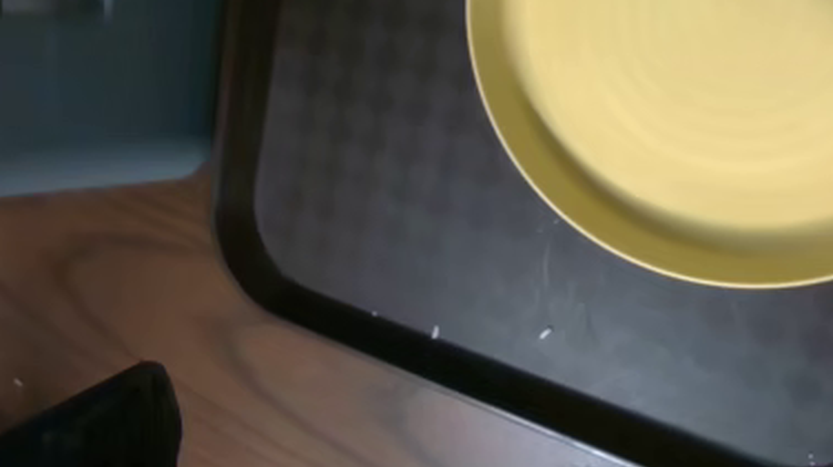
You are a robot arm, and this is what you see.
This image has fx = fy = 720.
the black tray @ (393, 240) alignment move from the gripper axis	5.6 cm left, 8.2 cm down
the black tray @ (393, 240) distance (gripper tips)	21.5 cm
